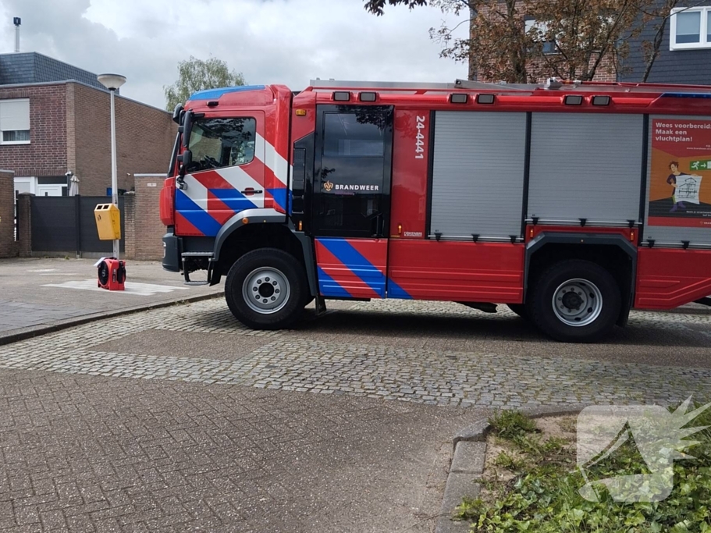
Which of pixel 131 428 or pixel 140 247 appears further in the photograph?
pixel 140 247

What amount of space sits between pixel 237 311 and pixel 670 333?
18.9 ft

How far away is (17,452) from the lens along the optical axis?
12.8 ft

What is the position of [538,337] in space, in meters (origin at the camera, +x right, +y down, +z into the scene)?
(2.31, 0.90, 8.14)

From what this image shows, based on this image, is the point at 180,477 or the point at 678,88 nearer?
the point at 180,477

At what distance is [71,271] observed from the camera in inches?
607

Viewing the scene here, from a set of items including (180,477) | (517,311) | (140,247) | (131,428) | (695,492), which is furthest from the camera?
(140,247)

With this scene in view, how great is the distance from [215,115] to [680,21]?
17814 mm

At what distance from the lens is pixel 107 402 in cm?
489

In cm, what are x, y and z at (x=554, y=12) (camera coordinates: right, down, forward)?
(340, -435, 1101)

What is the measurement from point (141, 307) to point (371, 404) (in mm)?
5923

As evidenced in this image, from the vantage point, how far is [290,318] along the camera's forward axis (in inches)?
318

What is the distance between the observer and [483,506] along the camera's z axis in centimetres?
312

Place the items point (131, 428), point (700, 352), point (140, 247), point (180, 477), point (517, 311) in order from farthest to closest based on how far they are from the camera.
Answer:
point (140, 247), point (517, 311), point (700, 352), point (131, 428), point (180, 477)

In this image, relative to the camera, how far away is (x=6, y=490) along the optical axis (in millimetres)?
3405

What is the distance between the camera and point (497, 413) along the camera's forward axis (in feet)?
15.0

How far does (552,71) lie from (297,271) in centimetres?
706

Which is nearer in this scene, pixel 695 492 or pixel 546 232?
pixel 695 492

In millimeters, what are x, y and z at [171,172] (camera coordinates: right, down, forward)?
(-2392, -1216, 8369)

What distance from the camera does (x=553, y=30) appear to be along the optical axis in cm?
1120

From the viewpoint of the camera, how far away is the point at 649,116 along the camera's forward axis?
741cm

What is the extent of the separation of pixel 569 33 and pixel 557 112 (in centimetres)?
447

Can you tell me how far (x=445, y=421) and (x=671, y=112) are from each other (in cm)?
501
